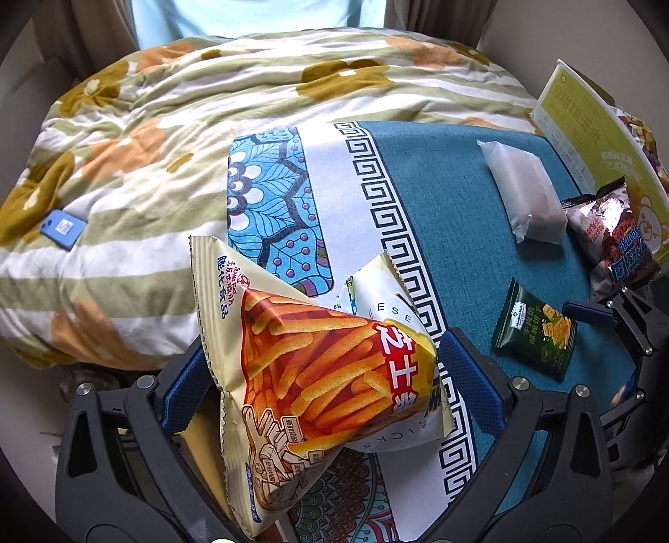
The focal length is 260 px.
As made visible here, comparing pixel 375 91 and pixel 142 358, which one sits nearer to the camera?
pixel 142 358

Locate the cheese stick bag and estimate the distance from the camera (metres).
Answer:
(318, 359), 0.074 metres

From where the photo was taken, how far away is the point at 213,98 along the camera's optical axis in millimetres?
531

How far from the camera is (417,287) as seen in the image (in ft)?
0.510

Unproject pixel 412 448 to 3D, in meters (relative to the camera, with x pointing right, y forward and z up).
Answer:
(0.046, 0.113, -0.111)

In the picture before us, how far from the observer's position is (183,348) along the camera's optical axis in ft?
1.166

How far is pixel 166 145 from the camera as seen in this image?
1.510 ft

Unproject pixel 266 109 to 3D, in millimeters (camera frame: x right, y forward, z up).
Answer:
(-152, 497, 331)

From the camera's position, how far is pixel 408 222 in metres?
0.176

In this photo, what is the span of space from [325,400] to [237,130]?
538 mm

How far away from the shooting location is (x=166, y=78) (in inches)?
21.35

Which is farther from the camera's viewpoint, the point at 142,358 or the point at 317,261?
the point at 142,358

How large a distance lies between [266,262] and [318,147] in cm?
10.7

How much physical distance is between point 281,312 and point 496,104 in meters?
0.902

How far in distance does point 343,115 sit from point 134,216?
0.462 m

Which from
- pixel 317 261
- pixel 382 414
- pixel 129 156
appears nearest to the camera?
pixel 382 414

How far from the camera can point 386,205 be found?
0.181 meters

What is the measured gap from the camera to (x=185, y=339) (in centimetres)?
35.3
